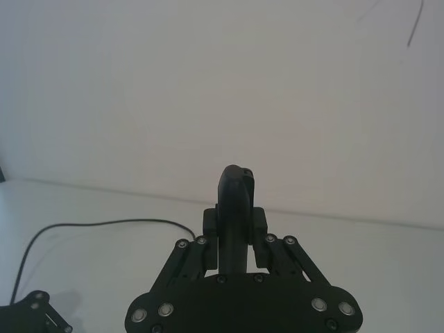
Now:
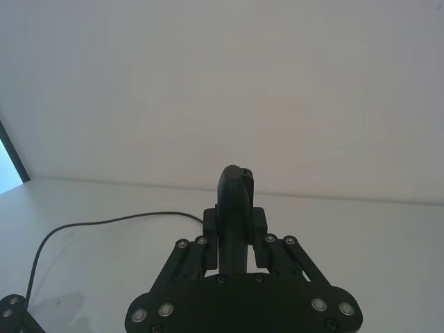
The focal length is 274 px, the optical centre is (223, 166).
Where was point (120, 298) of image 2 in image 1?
[113, 296]
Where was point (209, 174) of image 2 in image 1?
[199, 187]
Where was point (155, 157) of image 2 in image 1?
[148, 167]
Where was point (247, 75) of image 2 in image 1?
[245, 101]
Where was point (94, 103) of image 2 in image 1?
[93, 108]
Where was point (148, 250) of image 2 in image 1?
[140, 254]
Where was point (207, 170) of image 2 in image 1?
[197, 183]
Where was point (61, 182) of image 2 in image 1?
[47, 182]
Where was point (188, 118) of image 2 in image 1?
[185, 133]
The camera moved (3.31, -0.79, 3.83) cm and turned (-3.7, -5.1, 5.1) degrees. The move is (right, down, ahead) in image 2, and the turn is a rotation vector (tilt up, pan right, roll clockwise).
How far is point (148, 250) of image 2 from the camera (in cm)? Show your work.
Same point in image 1: (140, 254)
Lens distortion: small
Corrected for the turn = (140, 254) rotated by (3.7, 5.1, -5.1) degrees = (174, 239)
Disparity in x = 174 − 148 = 26 px
Pixels from centre = 174 − 223 = -49 px
Depth = (focal length × move right − pixels from centre × move ahead) / disparity = (274 × 3.31 − (-49) × 3.83) / 26 = (906.94 − (-187.67)) / 26 = 1094.61 / 26 = 42.1 cm
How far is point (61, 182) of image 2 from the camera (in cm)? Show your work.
Same point in image 1: (47, 182)
Lens distortion: small
Corrected for the turn = (47, 182) rotated by (3.7, 5.1, -5.1) degrees = (81, 178)
Disparity in x = 81 − 61 = 20 px
Pixels from centre = 81 − 223 = -142 px
Depth = (focal length × move right − pixels from centre × move ahead) / disparity = (274 × 3.31 − (-142) × 3.83) / 20 = (906.94 − (-543.86)) / 20 = 1450.8 / 20 = 72.5 cm
